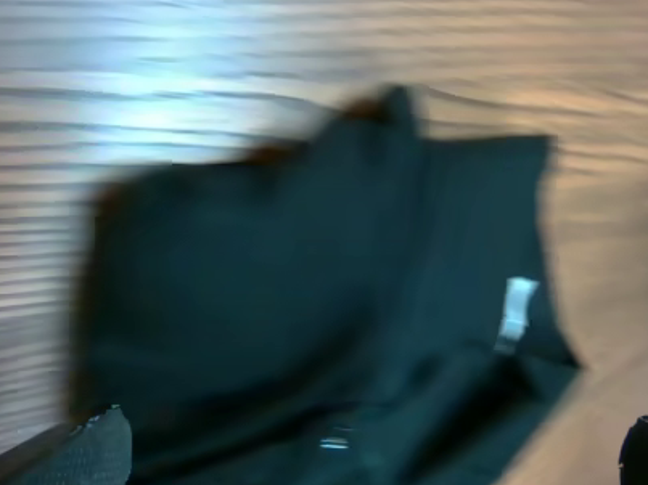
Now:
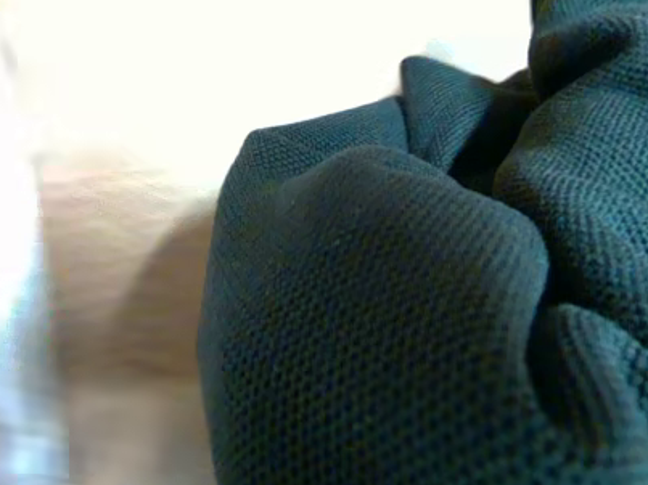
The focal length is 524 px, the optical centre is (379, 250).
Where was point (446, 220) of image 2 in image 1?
moved
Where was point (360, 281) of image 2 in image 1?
moved
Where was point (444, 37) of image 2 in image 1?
out of view
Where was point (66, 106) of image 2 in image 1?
out of view
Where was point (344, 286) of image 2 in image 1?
moved
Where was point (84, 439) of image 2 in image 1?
out of view
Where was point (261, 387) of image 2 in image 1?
moved
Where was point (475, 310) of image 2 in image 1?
moved
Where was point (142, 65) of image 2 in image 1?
out of view
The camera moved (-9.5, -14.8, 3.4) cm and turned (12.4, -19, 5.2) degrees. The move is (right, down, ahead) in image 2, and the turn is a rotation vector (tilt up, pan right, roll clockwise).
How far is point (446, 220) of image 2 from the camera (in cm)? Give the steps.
Same point in image 1: it moved, so can't triangulate
Depth by eye ≈ 6.1 cm
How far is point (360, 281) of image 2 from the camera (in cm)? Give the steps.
Same point in image 1: it moved, so can't triangulate
Depth by eye ≈ 6.1 cm
